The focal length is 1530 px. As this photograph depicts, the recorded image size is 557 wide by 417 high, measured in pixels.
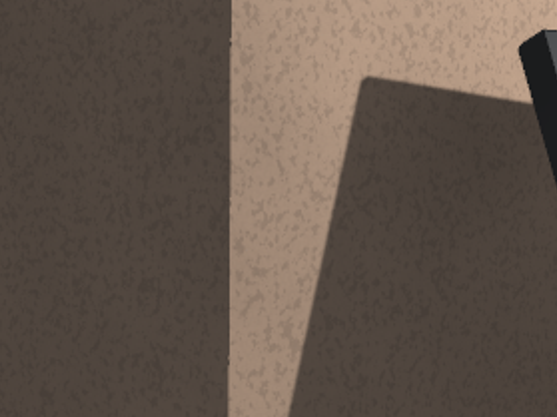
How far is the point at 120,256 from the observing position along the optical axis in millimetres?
299

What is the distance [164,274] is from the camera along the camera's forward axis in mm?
290

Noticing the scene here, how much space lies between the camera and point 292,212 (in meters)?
0.289

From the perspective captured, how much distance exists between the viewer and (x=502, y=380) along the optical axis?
339mm
